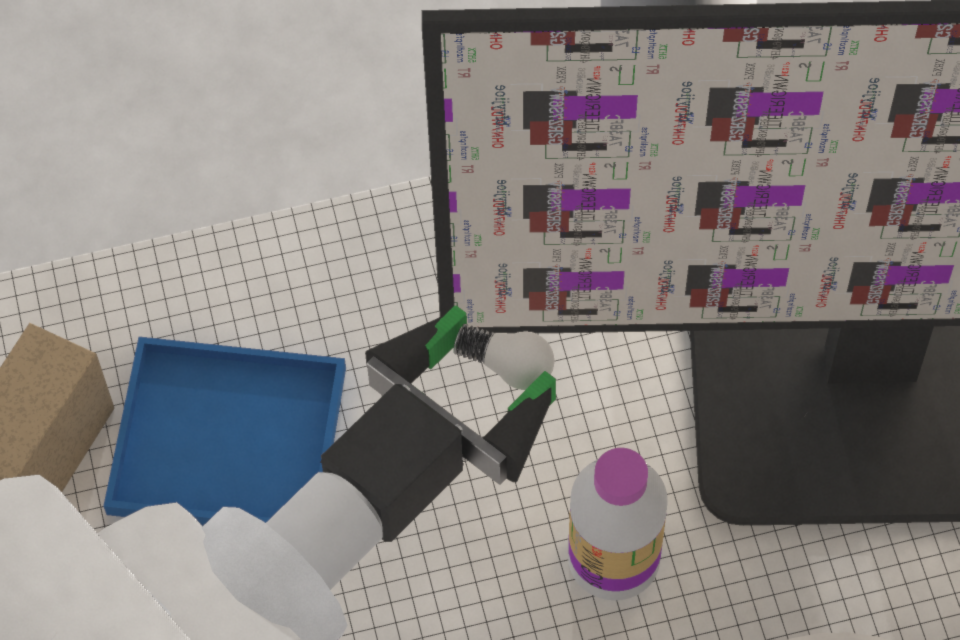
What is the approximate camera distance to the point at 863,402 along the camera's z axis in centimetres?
157.9

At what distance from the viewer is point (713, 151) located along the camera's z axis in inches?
51.84

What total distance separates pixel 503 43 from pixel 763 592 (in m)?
0.455

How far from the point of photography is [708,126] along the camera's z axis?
1295 millimetres

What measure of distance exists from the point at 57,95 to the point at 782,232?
1403mm

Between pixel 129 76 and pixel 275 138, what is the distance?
17.2cm

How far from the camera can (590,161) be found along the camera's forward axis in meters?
1.324

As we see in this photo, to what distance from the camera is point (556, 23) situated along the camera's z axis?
3.974 feet

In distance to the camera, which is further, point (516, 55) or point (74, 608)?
point (516, 55)

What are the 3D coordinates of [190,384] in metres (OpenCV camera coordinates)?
(-0.180, 0.040, 1.599)

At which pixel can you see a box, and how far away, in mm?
(49, 406), 1511 mm

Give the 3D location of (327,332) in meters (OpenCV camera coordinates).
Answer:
(-0.096, 0.008, 1.618)

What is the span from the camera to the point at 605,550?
4.810ft

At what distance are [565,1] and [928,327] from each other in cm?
123.3

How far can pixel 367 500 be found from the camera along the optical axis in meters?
1.217

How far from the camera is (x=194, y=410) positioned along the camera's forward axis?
5.221 feet

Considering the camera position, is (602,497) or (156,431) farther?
(156,431)

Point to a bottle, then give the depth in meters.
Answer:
(616, 525), 1.448 meters

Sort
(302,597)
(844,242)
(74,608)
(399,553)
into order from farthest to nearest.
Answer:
(399,553) > (844,242) > (302,597) > (74,608)
